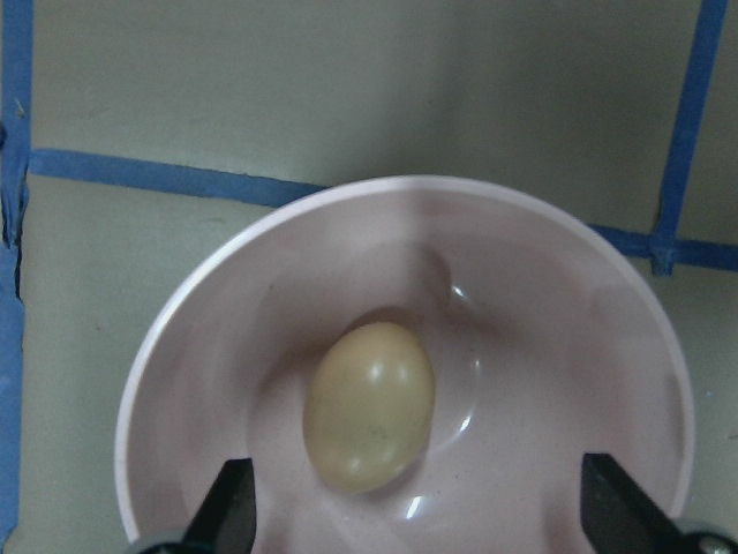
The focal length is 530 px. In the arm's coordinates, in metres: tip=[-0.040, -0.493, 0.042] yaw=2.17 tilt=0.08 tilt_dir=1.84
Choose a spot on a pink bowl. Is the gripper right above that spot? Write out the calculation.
Pink bowl: at (551, 345)
Spot straight below the gripper: (410, 458)
Gap right in the picture ~ 0.048 m
Gap up in the picture ~ 0.033 m
Picture right, in the arm's axes = (cos(yaw), sin(yaw)) = (cos(2.17), sin(2.17)) = (-0.564, 0.826)
Picture up, in the arm's axes = (-sin(yaw), cos(yaw)) = (-0.826, -0.564)
Move = gap right * picture right + gap up * picture up = 0.048 * (-0.564, 0.826) + 0.033 * (-0.826, -0.564) = (-0.054, 0.021) m
Goal = tip + move = (-0.040, -0.493) + (-0.054, 0.021) = (-0.094, -0.472) m
Length of the move = sqrt((-0.054)**2 + 0.021**2) = 0.058 m
Lined up (within 0.02 m)? 0.058 >= 0.02, so no
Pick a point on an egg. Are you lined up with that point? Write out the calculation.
Egg: at (367, 414)
Spot straight below the gripper: (410, 458)
Gap right in the picture ~ -0.013 m
Gap up in the picture ~ 0.016 m
Picture right, in the arm's axes = (cos(yaw), sin(yaw)) = (cos(2.17), sin(2.17)) = (-0.564, 0.826)
Picture up, in the arm's axes = (-sin(yaw), cos(yaw)) = (-0.826, -0.564)
Move = gap right * picture right + gap up * picture up = -0.013 * (-0.564, 0.826) + 0.016 * (-0.826, -0.564) = (-0.006, -0.020) m
Goal = tip + move = (-0.040, -0.493) + (-0.006, -0.020) = (-0.046, -0.513) m
Length of the move = sqrt((-0.006)**2 + (-0.020)**2) = 0.021 m
Lined up (within 0.02 m)? 0.021 >= 0.02, so no
